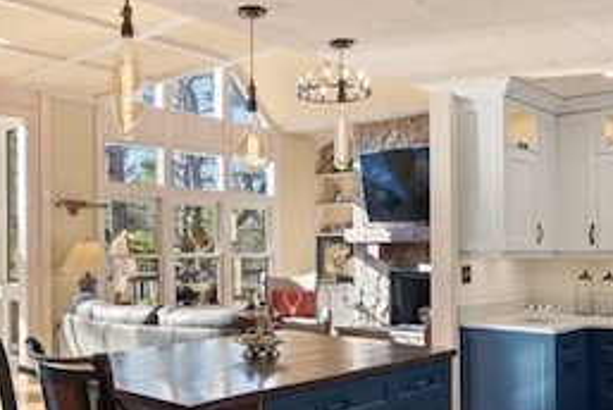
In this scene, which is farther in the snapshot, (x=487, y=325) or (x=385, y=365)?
(x=487, y=325)

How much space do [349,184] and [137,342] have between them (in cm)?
499

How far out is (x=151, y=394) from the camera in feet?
7.33

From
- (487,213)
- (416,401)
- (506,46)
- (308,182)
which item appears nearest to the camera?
(416,401)

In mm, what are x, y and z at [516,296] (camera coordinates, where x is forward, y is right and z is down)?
(5185, 1539, 686)

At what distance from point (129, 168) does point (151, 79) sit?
58.9 inches

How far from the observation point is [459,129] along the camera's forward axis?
472 centimetres

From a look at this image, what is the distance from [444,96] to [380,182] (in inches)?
143

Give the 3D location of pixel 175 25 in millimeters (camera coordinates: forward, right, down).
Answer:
(5440, -991, -1338)

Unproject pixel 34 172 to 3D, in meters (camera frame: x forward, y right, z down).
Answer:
(7.32, -2.81, -0.31)

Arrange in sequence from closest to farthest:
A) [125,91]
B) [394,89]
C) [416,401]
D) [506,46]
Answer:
[125,91], [416,401], [506,46], [394,89]

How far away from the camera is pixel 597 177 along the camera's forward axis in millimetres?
4918

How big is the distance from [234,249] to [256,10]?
21.0 feet

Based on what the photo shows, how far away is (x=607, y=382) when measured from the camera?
14.7 feet

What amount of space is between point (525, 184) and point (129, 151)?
17.2 feet

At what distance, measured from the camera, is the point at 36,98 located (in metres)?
7.37

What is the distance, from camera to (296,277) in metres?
9.53

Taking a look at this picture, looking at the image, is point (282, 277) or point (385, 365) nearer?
point (385, 365)

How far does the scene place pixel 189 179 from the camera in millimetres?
9110

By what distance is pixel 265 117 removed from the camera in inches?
380

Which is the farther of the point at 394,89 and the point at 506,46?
the point at 394,89

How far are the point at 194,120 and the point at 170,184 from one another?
0.92 meters

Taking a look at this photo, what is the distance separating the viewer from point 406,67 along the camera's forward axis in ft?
14.0
